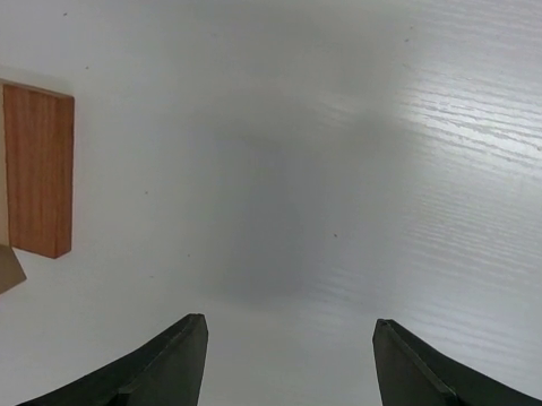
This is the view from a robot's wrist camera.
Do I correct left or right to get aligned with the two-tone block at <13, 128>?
Left, no doubt.

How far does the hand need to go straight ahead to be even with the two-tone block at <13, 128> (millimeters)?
Still 121 millimeters.

